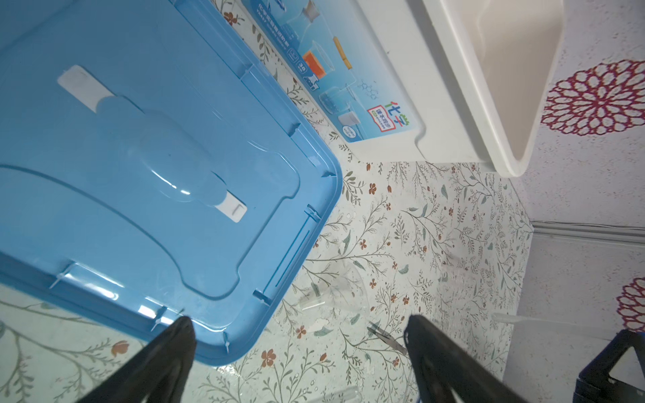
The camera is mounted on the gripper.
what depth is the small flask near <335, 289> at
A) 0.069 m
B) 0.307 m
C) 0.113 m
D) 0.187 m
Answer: B
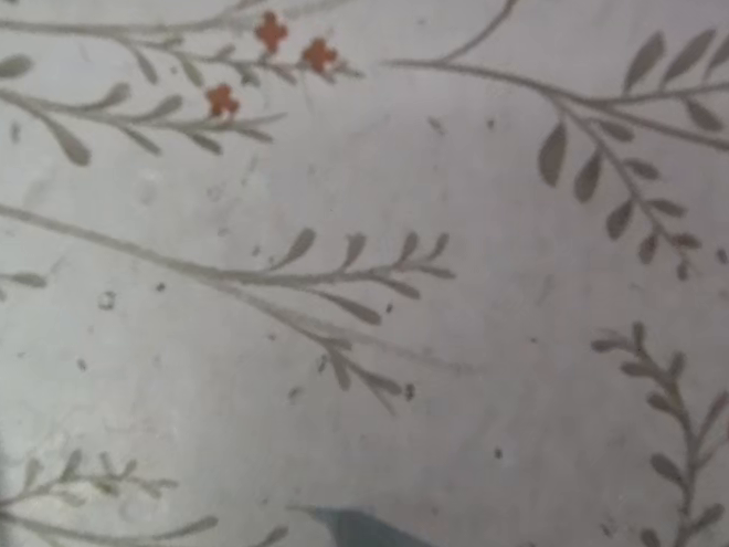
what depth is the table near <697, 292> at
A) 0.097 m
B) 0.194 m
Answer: A
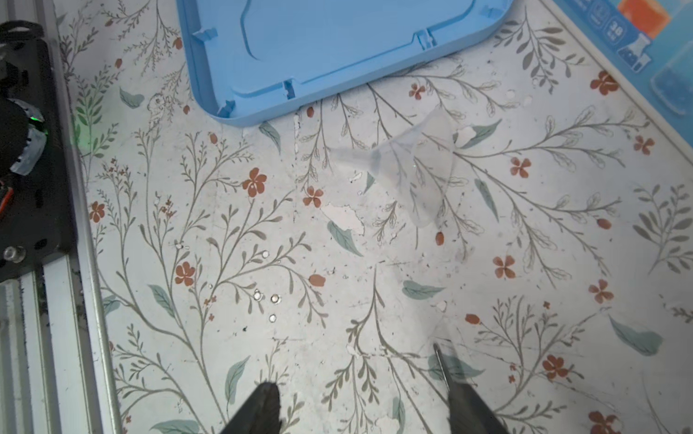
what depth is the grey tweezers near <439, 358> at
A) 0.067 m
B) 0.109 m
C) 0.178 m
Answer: C
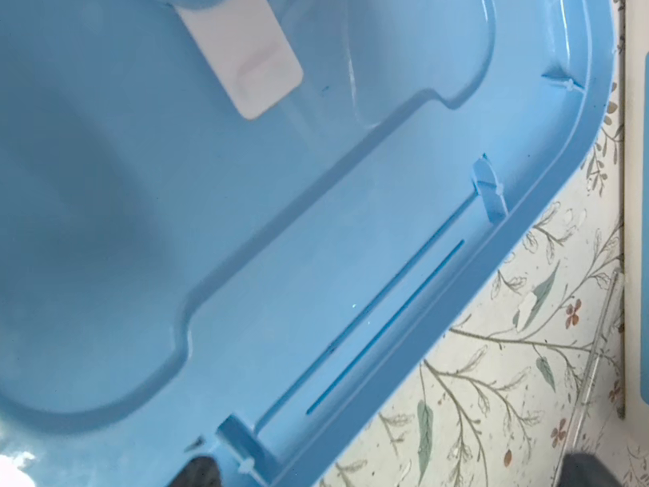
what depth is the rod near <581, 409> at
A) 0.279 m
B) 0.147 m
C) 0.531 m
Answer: A
